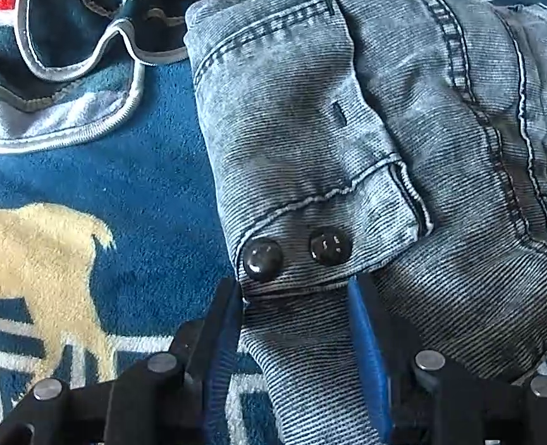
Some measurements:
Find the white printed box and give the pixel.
Not found.
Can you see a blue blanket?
Yep.
